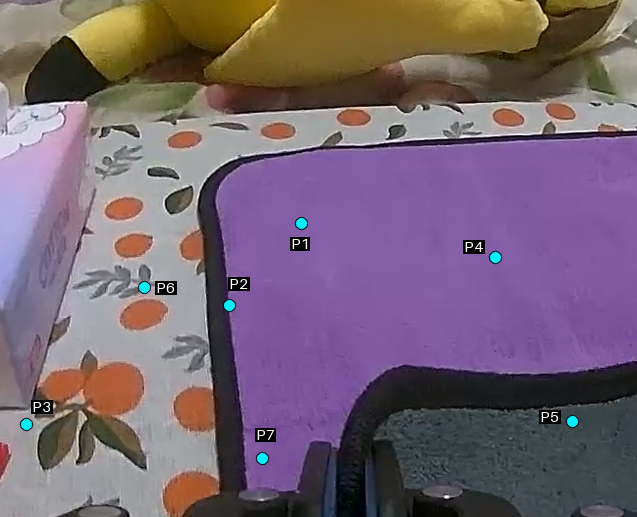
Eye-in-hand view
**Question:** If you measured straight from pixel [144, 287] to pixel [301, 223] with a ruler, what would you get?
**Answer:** 82 mm

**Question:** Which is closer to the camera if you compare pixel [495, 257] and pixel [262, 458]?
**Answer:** pixel [262, 458]

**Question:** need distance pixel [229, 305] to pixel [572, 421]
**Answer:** 164 mm

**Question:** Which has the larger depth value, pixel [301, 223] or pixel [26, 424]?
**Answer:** pixel [301, 223]

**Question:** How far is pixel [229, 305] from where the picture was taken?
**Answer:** 307 mm

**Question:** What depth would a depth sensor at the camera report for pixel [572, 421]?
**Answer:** 183 mm

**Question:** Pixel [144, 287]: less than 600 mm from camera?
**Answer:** yes

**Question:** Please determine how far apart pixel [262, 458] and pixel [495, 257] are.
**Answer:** 152 mm

